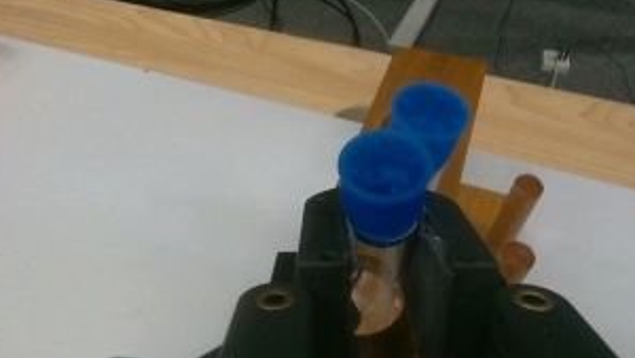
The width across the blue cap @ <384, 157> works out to 0.5 inches.
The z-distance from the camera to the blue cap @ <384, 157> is 2.9 inches.
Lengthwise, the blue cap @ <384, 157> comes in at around 0.7 inches.
